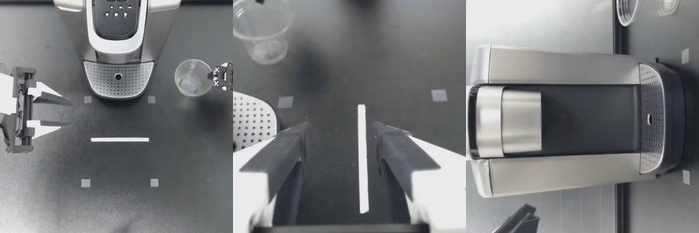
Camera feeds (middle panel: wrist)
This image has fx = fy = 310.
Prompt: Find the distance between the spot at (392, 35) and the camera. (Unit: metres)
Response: 0.473 m

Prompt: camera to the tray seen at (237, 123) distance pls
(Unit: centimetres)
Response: 37.9 cm

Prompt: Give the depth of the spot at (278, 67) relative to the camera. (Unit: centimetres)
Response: 45.4 cm

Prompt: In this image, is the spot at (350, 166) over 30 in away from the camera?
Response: no

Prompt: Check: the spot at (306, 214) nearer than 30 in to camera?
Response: yes

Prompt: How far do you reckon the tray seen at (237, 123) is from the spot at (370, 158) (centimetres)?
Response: 16.8 cm

